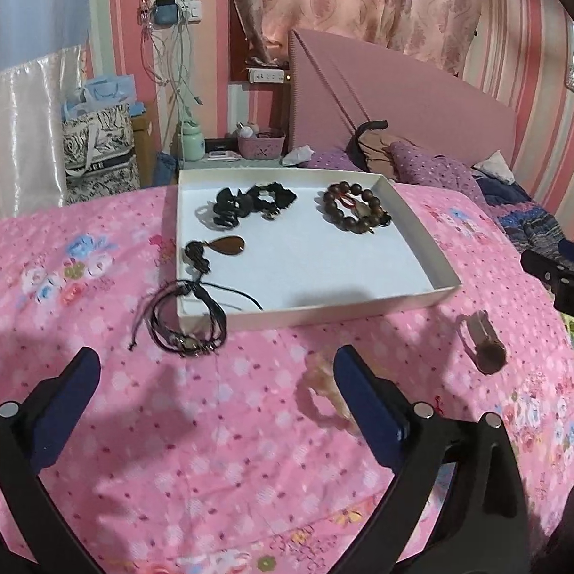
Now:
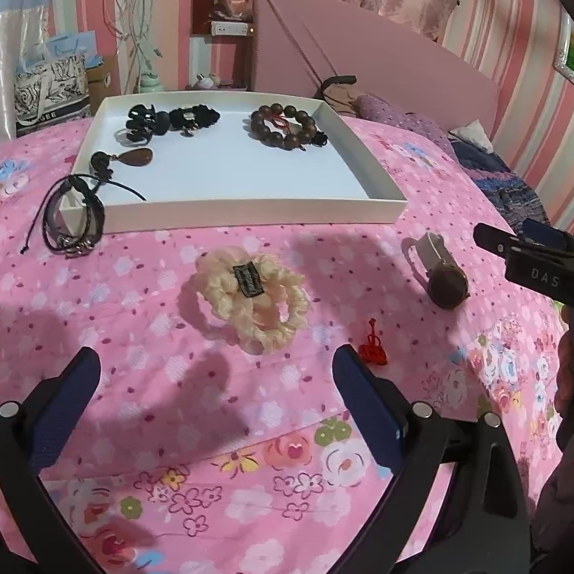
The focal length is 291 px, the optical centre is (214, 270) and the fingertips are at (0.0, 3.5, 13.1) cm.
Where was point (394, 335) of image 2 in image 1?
[451, 405]
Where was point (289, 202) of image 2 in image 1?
[374, 302]
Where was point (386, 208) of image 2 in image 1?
[445, 292]
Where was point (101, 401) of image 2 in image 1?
[240, 487]
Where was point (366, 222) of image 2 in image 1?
[428, 305]
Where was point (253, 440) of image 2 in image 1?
[358, 499]
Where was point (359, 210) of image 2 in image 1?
[424, 298]
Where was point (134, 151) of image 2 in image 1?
[225, 239]
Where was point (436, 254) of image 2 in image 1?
[483, 331]
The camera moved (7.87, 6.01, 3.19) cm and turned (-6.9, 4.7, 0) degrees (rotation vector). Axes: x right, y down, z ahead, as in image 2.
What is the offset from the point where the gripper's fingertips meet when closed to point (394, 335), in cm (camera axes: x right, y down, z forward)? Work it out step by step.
In image 1: (451, 405)
Lens distortion: too large to triangulate
Depth by eye ≈ 20.7 cm
Right of the camera ≈ 15.1 cm
Down from the camera ≈ 5.5 cm
From the fingertips = (right, down, depth) − fingertips = (15.1, 5.5, 20.7) − (0.0, 3.5, 13.1) = (15.1, 2.0, 7.6) cm
If I closed now, would that point be between the fingertips? no
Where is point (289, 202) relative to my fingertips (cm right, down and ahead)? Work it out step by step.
In image 1: (374, 302)
Lens distortion: too large to triangulate
Depth by eye ≈ 24.9 cm
Right of the camera ≈ 6.6 cm
Down from the camera ≈ -6.0 cm
From the fingertips = (right, down, depth) − fingertips = (6.6, -6.0, 24.9) − (0.0, 3.5, 13.1) = (6.6, -9.5, 11.8) cm
If I closed now, would that point be between the fingertips? no
